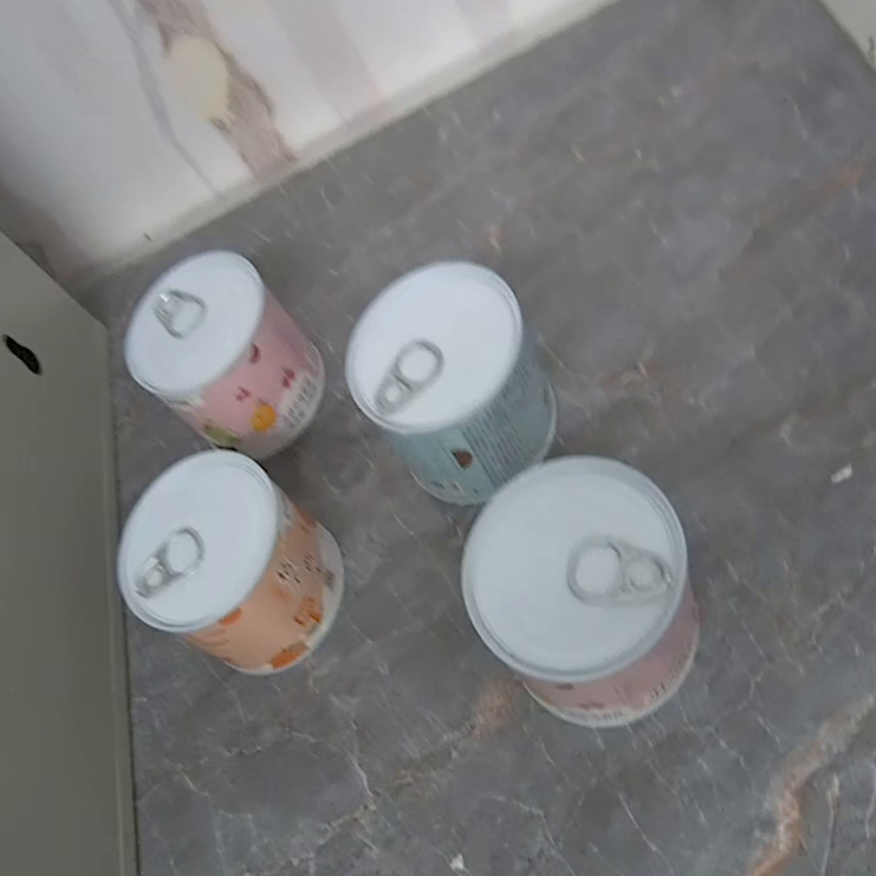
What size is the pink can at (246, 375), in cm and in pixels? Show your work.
Actual size: about 9.9 cm
Edge pixels: (154, 283), (302, 431)
Size in the image = sqrt((302 - 154)^2 + (431 - 283)^2) = 209 px
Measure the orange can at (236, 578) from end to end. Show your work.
Actual size: about 9.6 cm
Edge pixels: (144, 492), (312, 649)
Size in the image = sqrt((312 - 144)^2 + (649 - 492)^2) = 230 px
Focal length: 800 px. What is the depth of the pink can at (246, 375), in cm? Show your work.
Distance from the camera = focal length * actual size / size in the image = 800 * 9.9 / 209 = 37.9 cm
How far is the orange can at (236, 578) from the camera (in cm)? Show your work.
Distance from the camera = focal length * actual size / size in the image = 800 * 9.6 / 230 = 33.4 cm
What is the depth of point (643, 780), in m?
0.292
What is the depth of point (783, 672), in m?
0.290
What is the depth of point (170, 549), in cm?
33.5
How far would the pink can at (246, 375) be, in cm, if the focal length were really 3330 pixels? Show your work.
Distance from the camera = focal length * actual size / size in the image = 3330 * 9.9 / 209 = 157.7 cm
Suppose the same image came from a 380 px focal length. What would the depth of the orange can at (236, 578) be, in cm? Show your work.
Distance from the camera = focal length * actual size / size in the image = 380 * 9.6 / 230 = 15.9 cm
